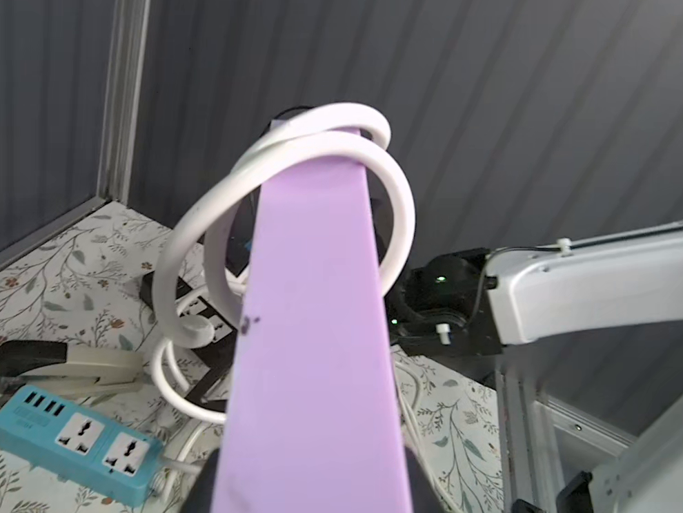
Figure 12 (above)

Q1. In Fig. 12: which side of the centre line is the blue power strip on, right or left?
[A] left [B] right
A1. [A]

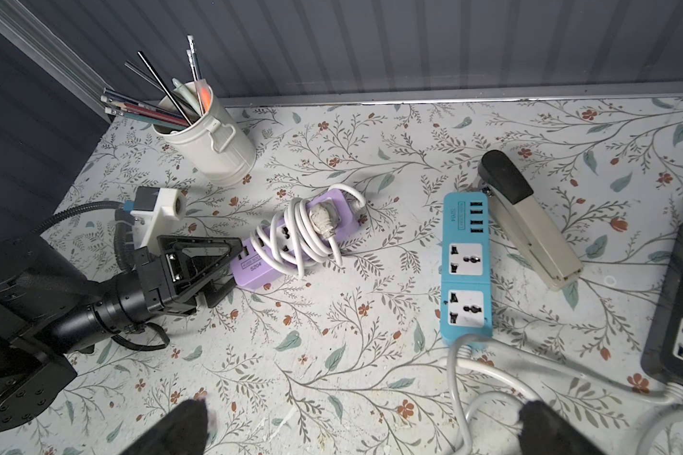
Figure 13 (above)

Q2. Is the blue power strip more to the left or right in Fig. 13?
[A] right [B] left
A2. [A]

